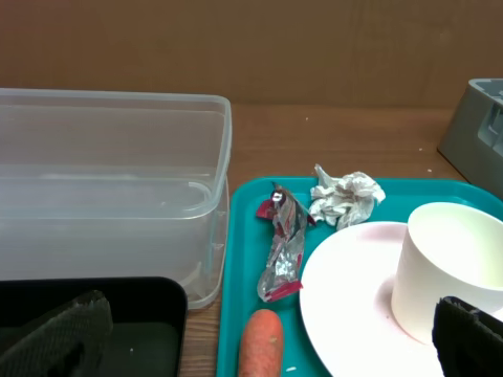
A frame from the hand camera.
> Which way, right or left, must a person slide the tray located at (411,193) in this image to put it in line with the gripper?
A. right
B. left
B
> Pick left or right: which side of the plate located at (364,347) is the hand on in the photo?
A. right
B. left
B
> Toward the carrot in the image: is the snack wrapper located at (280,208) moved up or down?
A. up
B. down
B
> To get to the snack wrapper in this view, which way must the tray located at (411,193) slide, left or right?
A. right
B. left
B
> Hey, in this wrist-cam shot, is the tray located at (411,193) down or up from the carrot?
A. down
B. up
B
